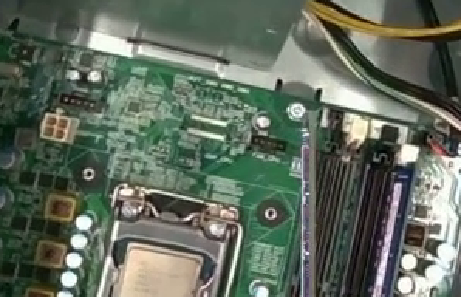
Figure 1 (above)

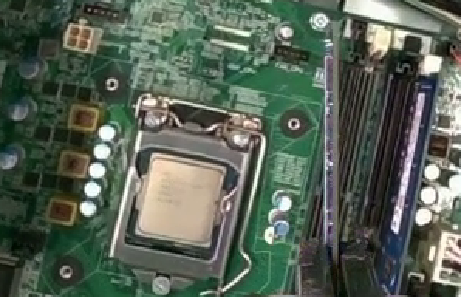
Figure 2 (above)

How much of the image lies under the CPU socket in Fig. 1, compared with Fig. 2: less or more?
Less
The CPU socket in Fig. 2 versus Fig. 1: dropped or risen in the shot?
Risen
